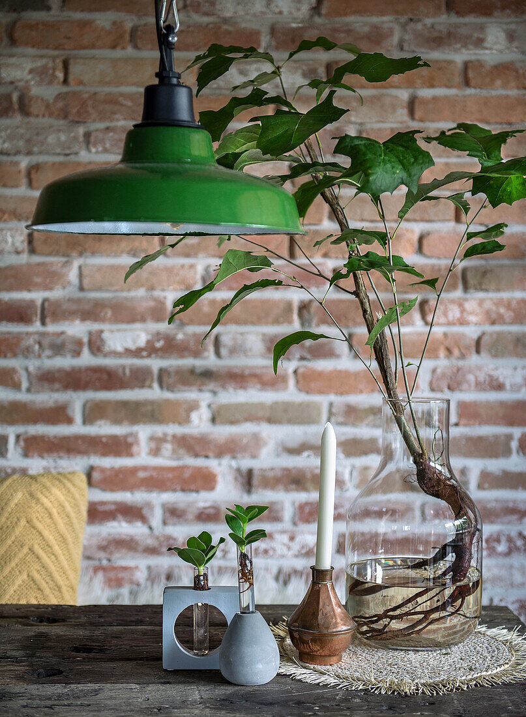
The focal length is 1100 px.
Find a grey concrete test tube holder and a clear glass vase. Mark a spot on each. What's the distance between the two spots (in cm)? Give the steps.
Grey concrete test tube holder: at (171, 616), depth ≈ 140.8 cm
Clear glass vase: at (414, 538), depth ≈ 142.0 cm
Offset across the image ≈ 33.0 cm
Depth offset = 142.0 − 140.8 = 1.2 cm
Distance = √(offset across the image² + depth offset²) = √(33.0² + 1.2²) = 33.0 cm
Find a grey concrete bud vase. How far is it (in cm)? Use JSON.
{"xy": [249, 650], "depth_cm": 134.7}
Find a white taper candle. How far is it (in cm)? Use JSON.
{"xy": [325, 497], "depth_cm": 140.1}
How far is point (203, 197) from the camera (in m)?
1.102
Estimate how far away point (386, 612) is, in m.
1.420
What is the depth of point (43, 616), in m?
1.593
